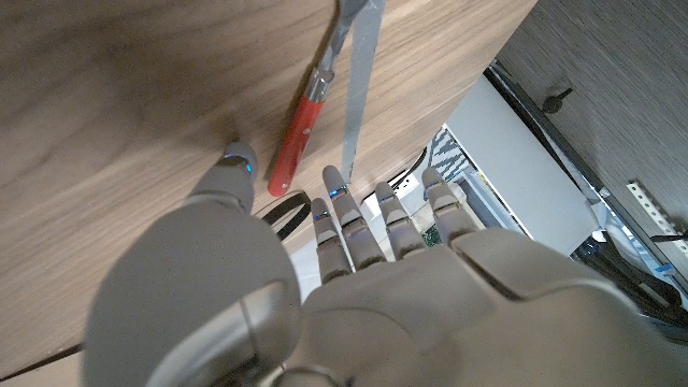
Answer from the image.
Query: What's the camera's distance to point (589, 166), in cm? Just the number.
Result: 139.6
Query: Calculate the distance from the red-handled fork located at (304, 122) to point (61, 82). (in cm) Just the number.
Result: 9.6
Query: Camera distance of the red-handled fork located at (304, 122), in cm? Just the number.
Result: 14.5
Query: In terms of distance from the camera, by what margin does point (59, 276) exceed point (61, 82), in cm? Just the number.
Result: 7.0
